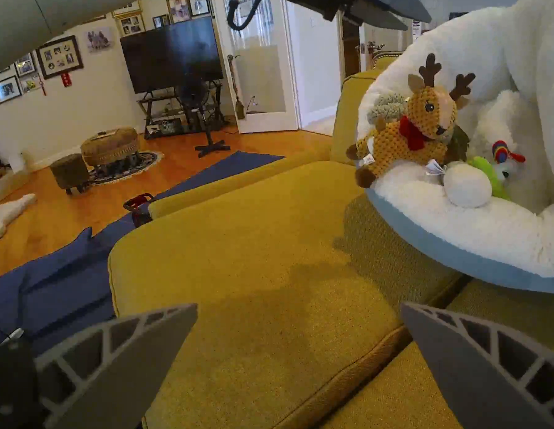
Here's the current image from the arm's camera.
Q: Compared with the spot at pixel x=66, y=34, is the spot at pixel x=51, y=247 farther from the camera?
A: No.
Q: Compared with the spot at pixel x=483, y=356, is the spot at pixel x=132, y=264 farther from the camera?
A: Yes.
Q: Compared with the spot at pixel x=460, y=227, is the spot at pixel x=123, y=58 farther from the camera?
A: Yes.
Q: Calculate the distance from the spot at pixel x=483, y=356 to the spot at pixel x=132, y=264.
A: Roughly 0.61m.
Q: what is distance of the spot at pixel x=57, y=223 to the camera
A: Roughly 2.50m.
Q: What's the spatial distance between the spot at pixel x=123, y=58 and the spot at pixel x=57, y=223?
A: Roughly 3.10m.
Q: how far the spot at pixel x=66, y=34 from the spot at pixel x=460, y=227
A: Roughly 5.41m.
